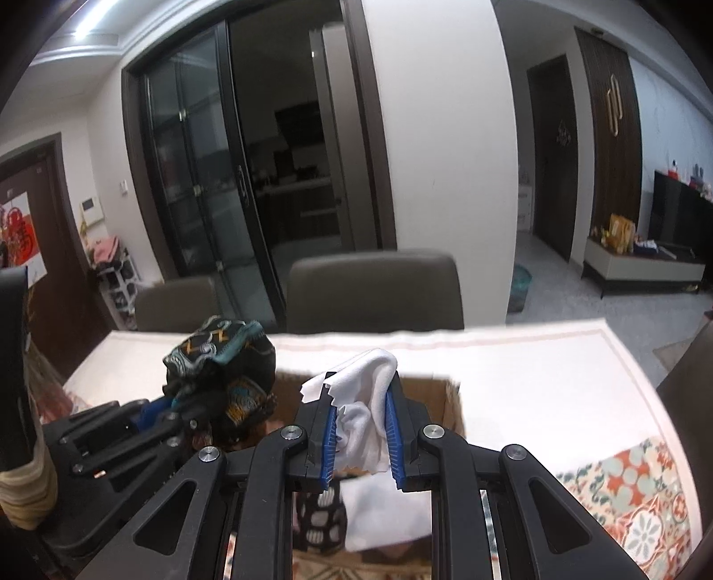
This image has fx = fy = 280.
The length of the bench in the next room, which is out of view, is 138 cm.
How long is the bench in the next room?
It is 138 cm long.
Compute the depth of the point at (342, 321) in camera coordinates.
22.7in
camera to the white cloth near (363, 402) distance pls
4.4in
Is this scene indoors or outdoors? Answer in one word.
Indoors
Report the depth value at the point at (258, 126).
107.4in
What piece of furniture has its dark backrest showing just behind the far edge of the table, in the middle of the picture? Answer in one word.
Chair
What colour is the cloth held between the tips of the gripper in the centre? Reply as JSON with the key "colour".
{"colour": "white"}
